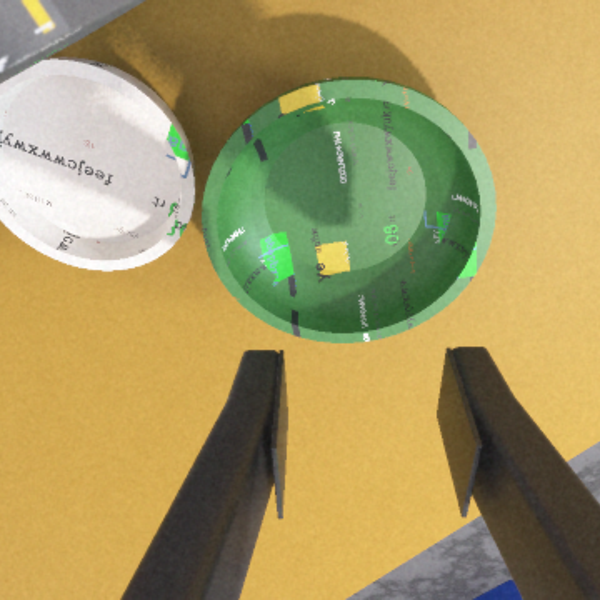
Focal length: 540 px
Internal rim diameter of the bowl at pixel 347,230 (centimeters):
7.8
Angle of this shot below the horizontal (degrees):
54
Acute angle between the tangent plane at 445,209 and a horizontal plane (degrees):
42
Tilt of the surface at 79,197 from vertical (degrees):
90
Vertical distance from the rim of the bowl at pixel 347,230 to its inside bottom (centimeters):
2.0
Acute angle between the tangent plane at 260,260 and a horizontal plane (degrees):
47
